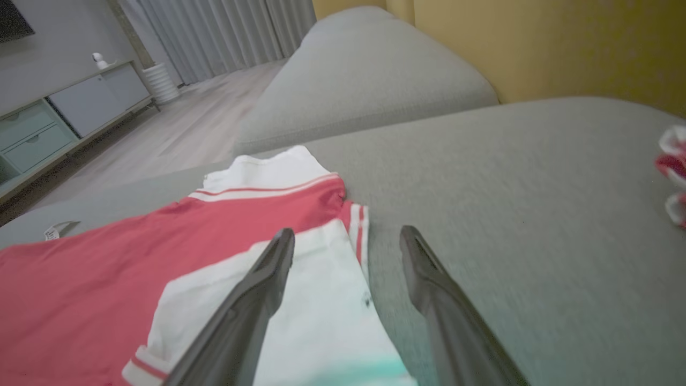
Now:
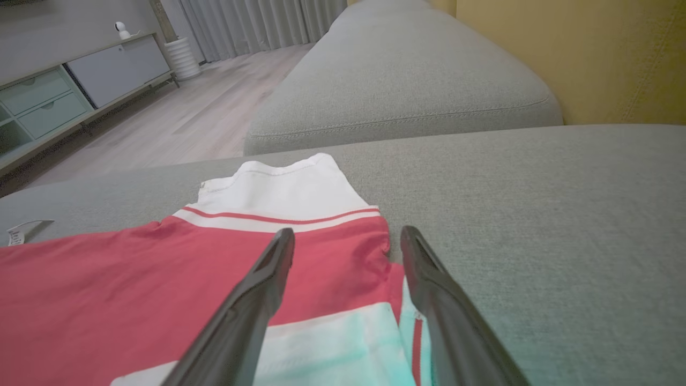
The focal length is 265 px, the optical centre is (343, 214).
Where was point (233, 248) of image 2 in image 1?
[237, 210]
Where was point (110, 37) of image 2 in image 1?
[87, 68]
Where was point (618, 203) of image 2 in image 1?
[503, 151]
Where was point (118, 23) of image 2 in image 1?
[95, 54]
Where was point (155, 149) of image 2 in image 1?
[144, 171]
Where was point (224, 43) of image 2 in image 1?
[200, 65]
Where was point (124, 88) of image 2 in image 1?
[106, 116]
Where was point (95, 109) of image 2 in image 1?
[80, 139]
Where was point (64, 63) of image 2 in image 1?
[46, 97]
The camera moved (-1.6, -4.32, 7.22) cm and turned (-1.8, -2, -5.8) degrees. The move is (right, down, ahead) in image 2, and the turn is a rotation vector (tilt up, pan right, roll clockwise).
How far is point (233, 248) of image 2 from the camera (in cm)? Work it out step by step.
Match in image 1: (237, 210)
Lens distortion: small
Corrected for the turn = (237, 210) rotated by (1.8, 2, 5.8) degrees = (249, 192)
Parallax in y = 192 − 248 = -56 px
Pixels from centre = 192 − 214 = -22 px
Depth = (focal length × move down − pixels from centre × move ahead) ÷ parallax = (265 × (-4.32) − (-22) × 7.22) ÷ (-56) = (-1144.8 − (-158.84)) ÷ (-56) = -985.96 ÷ (-56) = 17.6 cm
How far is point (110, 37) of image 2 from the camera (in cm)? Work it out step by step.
Match in image 1: (87, 68)
Lens distortion: too large to triangulate
Depth ≈ 213.7 cm
